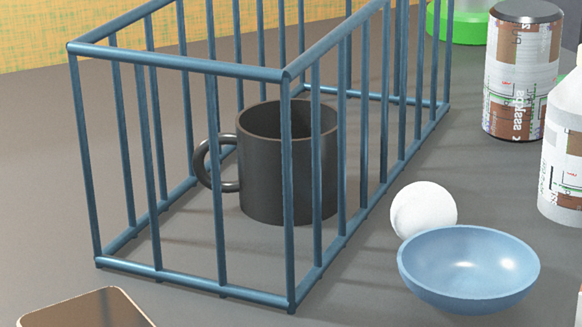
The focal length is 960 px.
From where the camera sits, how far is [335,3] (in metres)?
1.259

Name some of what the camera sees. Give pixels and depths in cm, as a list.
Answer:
- can (520,68): 86.6 cm
- mug (267,161): 74.9 cm
- bowl (468,268): 69.9 cm
- ball (421,209): 70.7 cm

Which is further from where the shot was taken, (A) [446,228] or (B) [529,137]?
(B) [529,137]

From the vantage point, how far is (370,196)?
0.789 m

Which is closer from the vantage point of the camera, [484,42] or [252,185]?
[252,185]

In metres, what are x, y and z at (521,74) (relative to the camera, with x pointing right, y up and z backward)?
(0.208, 0.080, -0.868)

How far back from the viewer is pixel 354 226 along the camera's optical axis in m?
0.750

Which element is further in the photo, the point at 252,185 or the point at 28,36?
the point at 28,36

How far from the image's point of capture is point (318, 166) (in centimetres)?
65.9

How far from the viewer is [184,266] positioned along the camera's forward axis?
0.719m

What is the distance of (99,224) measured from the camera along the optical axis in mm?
781

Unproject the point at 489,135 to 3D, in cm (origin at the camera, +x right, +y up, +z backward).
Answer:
(18.9, 2.6, -91.8)

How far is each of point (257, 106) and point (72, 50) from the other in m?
0.203

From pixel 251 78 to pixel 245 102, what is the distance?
0.416 metres

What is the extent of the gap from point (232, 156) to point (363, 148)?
0.590ft

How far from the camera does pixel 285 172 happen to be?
0.613m

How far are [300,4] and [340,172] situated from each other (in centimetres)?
32.7

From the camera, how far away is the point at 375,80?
3.471 feet
